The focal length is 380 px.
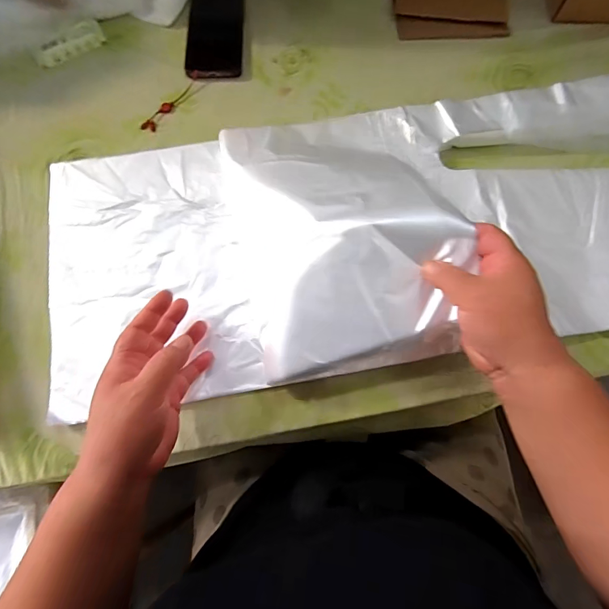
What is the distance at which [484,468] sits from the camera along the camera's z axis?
450mm

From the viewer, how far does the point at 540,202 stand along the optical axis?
1.428 ft

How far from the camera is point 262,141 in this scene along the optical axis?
42.9 cm

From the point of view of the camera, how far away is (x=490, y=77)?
502 millimetres

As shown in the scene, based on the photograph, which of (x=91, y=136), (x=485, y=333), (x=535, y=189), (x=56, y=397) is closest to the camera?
(x=485, y=333)

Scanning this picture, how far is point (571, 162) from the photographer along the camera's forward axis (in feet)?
1.527

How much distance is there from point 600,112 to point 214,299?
53.3 centimetres

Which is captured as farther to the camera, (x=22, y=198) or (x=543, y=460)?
(x=22, y=198)

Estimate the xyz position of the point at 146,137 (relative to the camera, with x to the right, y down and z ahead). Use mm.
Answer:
(-207, -218, 483)

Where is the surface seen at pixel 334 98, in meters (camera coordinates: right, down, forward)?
(0.040, -0.278, 0.500)

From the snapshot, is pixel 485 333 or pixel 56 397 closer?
pixel 485 333

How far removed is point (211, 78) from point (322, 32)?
0.179 m

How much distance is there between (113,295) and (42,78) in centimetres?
34.2

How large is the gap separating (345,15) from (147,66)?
0.968 feet

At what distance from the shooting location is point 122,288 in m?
0.421

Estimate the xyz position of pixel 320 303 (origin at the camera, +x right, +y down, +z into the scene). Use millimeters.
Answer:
(14, -2, 347)

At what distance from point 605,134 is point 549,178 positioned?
12.1 cm

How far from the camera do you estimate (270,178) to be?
391 millimetres

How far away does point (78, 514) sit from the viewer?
0.898ft

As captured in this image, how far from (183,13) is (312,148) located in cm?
32.6

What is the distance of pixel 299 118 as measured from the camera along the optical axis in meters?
0.490

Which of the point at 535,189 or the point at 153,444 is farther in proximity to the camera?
the point at 535,189

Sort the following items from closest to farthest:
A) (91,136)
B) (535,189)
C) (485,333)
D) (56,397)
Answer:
(485,333), (56,397), (535,189), (91,136)
